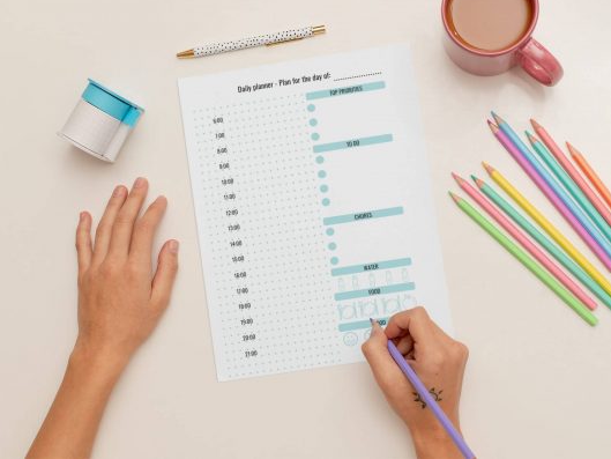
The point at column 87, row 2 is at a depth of 975 millimetres.
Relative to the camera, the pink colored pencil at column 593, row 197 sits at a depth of 929 millimetres.
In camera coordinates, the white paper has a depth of 948 millimetres.
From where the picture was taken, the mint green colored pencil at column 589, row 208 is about 929 millimetres away.
